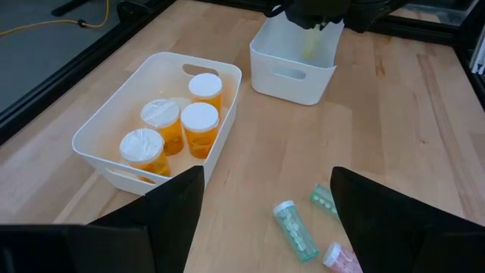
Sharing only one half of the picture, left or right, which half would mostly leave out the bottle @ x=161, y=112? Right
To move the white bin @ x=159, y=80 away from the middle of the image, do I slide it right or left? Left
